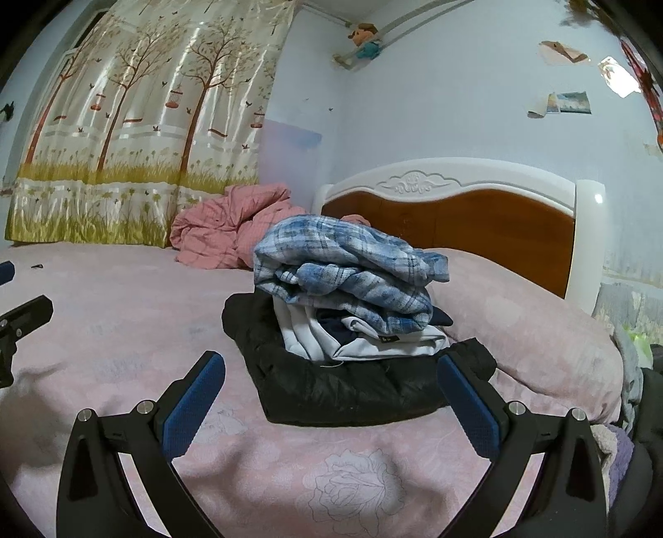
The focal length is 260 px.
3D dist point [354, 305] to point [141, 180] (millimeters) = 1250
point [243, 122] distance from viewpoint (millimeters) = 1165
point [354, 305] depth (from camera) (millimeters) = 254
Euclidean distance point [470, 118] to point [243, 122] (millimeters) = 1148
nearer to lens (point [354, 177] / point [255, 319]) = point [255, 319]
range to point [538, 214] (millimeters) = 537
